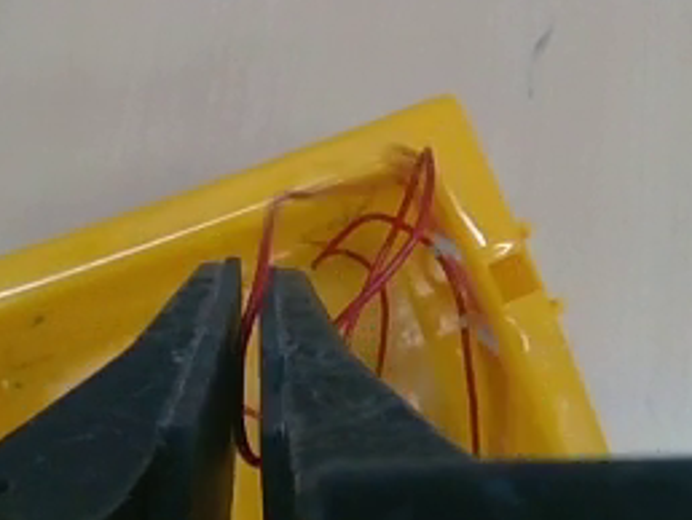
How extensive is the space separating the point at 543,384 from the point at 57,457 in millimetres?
114

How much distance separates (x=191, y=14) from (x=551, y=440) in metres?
0.148

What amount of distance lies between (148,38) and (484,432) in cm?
13.3

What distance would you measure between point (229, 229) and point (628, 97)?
0.133 metres

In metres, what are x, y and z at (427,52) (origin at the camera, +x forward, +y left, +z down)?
(0.270, -0.021, -0.054)

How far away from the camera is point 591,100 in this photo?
0.888ft

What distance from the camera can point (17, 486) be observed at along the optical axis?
73 millimetres

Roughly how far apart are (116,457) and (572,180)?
0.203 meters

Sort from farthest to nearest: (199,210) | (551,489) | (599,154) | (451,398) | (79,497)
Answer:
(599,154) > (451,398) > (199,210) > (79,497) > (551,489)

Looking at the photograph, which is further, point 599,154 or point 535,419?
point 599,154

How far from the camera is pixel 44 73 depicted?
26.3cm

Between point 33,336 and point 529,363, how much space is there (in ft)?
0.299

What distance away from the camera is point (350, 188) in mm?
187

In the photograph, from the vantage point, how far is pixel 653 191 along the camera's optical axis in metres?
0.268

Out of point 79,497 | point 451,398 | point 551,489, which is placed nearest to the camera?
point 551,489

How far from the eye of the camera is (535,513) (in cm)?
3.4

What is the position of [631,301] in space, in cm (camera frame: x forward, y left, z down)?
(26.3, -7.0, 1.0)

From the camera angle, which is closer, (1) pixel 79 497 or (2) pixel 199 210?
(1) pixel 79 497

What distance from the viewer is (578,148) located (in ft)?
0.881

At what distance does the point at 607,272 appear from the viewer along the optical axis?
0.264 meters

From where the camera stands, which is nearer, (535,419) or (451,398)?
(535,419)

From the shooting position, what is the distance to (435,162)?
0.609 feet

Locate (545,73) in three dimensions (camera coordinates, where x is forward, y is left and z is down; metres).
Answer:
(0.271, -0.051, -0.048)
